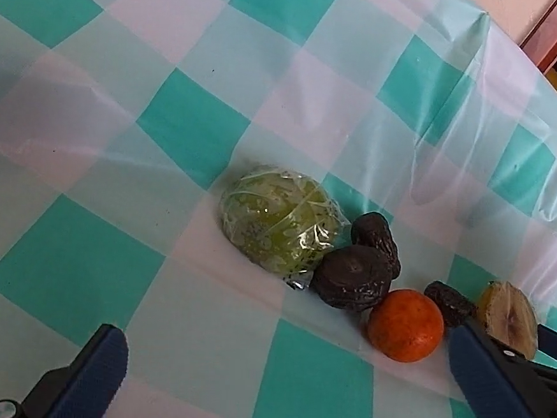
(1) Estimate the green fruit at <278, 216>'s real width, not how big it looks in the image.
Solution: 57 mm.
(2) What is the distance between the camera and the orange fruit at <406, 323>?
Solution: 180 mm.
